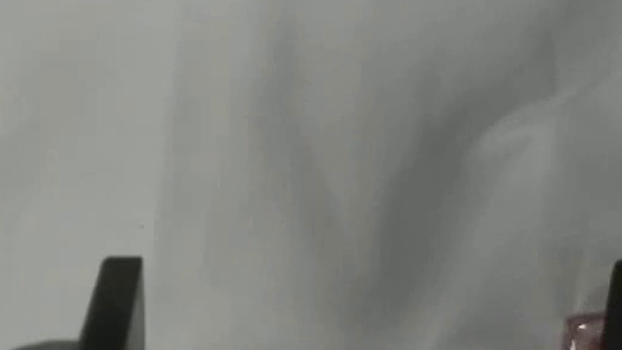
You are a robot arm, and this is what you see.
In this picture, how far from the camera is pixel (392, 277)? 0.244 m.
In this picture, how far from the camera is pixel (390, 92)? 0.236 m.
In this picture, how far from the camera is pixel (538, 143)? 0.241 m.
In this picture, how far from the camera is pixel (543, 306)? 0.249 m.
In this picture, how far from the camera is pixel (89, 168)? 0.233 m.
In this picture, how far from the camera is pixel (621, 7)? 0.236 m.
